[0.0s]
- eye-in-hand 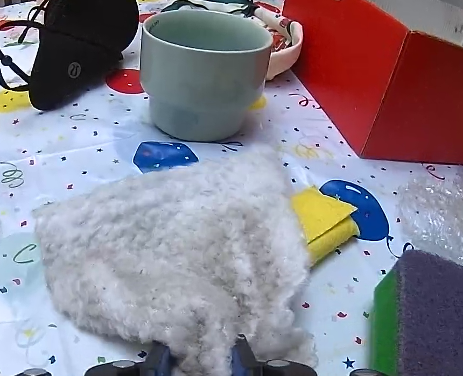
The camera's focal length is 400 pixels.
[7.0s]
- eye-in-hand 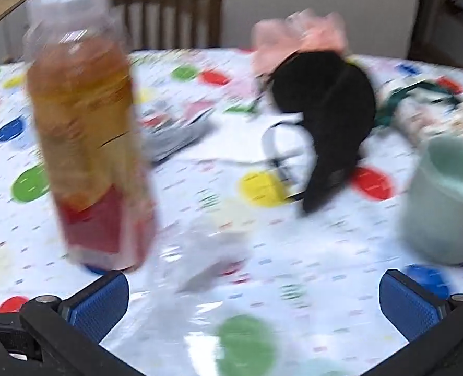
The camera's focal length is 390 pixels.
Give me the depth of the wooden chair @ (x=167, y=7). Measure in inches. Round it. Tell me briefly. Somewhere near 43in.
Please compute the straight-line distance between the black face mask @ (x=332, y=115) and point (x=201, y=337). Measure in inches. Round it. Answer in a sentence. My estimate is 8in.
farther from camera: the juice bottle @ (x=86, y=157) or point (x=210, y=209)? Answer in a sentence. That's point (x=210, y=209).
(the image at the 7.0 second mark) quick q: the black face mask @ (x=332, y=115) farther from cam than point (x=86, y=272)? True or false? True.
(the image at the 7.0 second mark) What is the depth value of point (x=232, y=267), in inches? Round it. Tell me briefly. Somewhere near 11in.
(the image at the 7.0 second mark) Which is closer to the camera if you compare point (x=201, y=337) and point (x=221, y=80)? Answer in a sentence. It looks like point (x=201, y=337) is nearer.
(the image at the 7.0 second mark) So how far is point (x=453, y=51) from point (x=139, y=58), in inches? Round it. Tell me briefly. Somewhere around 111in.
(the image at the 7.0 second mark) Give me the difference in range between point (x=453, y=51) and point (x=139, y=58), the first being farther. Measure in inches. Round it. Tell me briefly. Looks like 78in.
